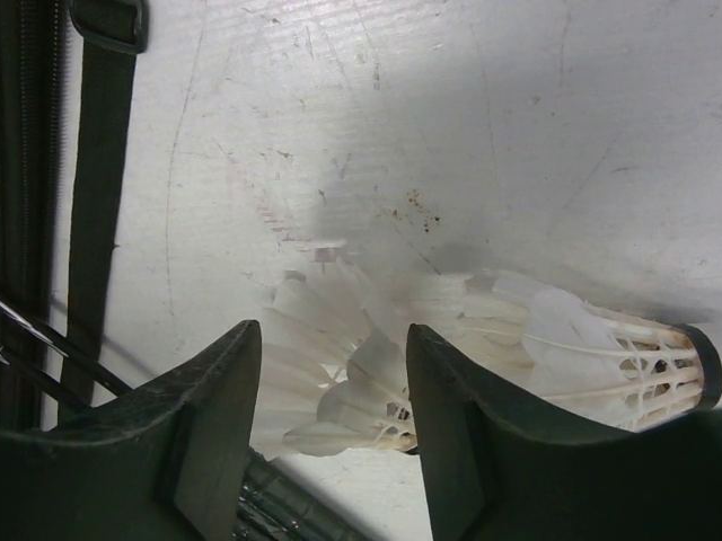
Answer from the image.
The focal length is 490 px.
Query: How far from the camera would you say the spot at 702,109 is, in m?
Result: roughly 0.129m
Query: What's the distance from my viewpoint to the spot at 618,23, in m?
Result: roughly 0.122m
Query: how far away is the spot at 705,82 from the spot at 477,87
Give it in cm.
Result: roughly 5.6cm
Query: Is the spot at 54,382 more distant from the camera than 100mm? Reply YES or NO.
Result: YES
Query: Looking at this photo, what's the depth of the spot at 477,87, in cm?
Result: roughly 13.5cm
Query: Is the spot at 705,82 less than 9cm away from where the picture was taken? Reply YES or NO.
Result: NO
